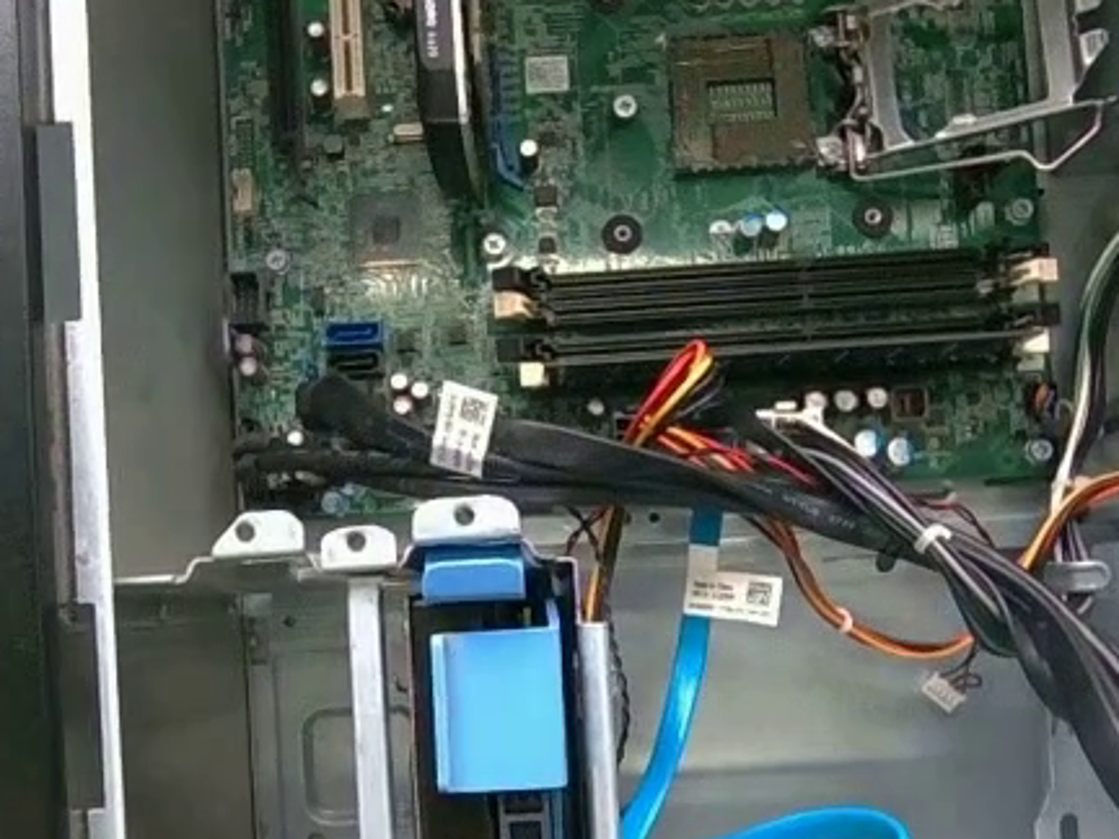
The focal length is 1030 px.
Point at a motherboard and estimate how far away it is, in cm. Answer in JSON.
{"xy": [532, 161], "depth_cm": 30.8}
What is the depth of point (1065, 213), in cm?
31.5
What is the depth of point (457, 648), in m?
0.168
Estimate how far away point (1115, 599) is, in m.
0.272
